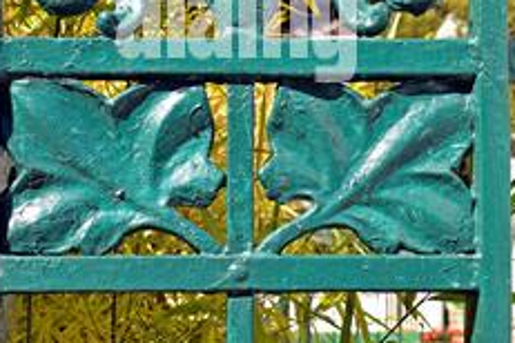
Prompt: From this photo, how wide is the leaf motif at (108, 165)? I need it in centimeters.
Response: About 11 cm

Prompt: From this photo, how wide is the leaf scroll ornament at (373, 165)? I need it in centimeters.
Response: About 11 cm

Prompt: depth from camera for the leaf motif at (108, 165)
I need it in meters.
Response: About 1.16 m

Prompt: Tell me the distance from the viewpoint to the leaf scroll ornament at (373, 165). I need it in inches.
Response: About 46 in

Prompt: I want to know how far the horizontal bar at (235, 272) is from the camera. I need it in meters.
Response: About 1.15 m

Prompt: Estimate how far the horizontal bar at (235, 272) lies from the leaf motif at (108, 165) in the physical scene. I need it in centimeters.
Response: About 9 cm

